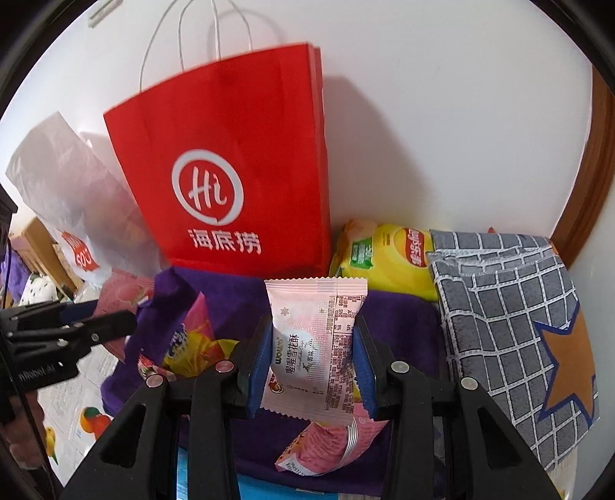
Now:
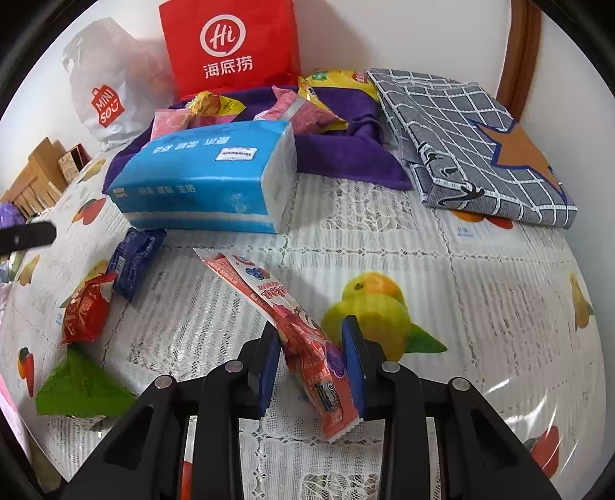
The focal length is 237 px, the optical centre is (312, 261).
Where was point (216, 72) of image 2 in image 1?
[208, 243]
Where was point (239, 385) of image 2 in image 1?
on the gripper
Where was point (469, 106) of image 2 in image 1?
[539, 296]
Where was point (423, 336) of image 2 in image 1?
out of view
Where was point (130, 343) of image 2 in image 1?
out of view
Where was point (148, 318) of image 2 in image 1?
out of view
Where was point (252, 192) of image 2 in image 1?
out of view
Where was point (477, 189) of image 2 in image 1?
out of view
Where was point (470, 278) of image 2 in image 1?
out of view
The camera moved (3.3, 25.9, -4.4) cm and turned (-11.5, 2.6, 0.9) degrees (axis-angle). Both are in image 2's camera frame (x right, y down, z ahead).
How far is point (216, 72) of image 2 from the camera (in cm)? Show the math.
Match in image 1: (208, 243)
Lens distortion: too large to triangulate
Depth ≈ 28.8 cm
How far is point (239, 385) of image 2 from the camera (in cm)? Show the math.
Match in image 1: it moves with the camera, so can't triangulate
Depth ≈ 7.1 cm
